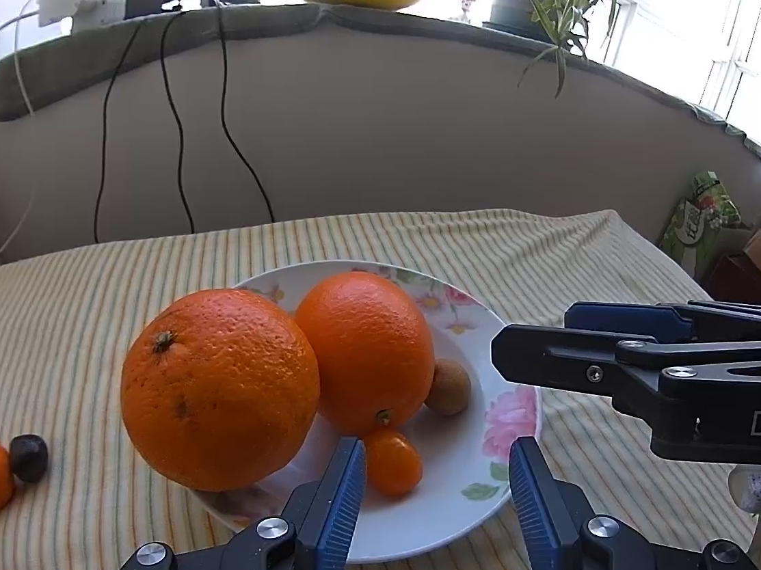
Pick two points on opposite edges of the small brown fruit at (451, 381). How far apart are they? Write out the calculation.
True size ≈ 2.6 cm
Endpoints: (443, 414), (457, 362)
Size in the image = √((457 − 443)² + (414 − 362)²) = 54 px
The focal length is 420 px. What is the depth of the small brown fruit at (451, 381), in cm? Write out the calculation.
Distance = focal length × true size ÷ size in the image = 420 × 2.6 ÷ 54 = 20.2 cm
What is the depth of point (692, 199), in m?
0.711
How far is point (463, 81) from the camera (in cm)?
45.1
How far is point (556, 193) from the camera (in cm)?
62.5
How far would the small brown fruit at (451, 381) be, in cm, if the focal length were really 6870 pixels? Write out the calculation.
Distance = focal length × true size ÷ size in the image = 6870 × 2.6 ÷ 54 = 330.8 cm
